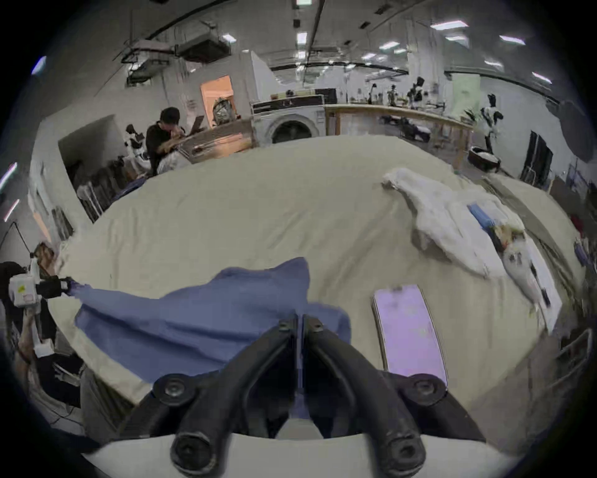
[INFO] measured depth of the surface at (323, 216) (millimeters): 354
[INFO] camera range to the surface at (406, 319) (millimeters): 178
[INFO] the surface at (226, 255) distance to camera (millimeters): 314
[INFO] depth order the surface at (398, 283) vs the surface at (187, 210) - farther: surface at (187, 210)
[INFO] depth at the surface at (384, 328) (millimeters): 178
